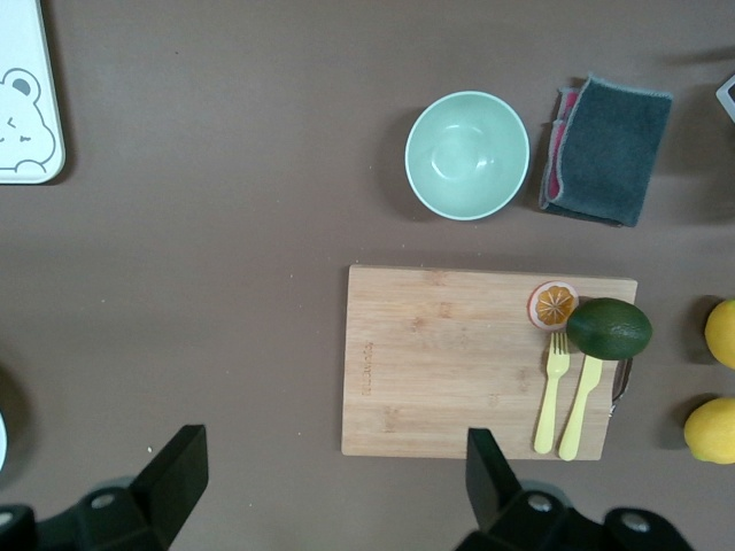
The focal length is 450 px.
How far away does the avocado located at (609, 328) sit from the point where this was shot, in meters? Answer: 0.45 m
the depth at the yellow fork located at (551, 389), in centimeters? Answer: 53 cm
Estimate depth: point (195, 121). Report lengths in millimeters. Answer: 460 mm
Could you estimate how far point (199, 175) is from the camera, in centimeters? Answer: 47 cm
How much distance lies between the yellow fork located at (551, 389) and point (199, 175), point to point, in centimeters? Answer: 47 cm
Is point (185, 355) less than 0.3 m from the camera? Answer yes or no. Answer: no
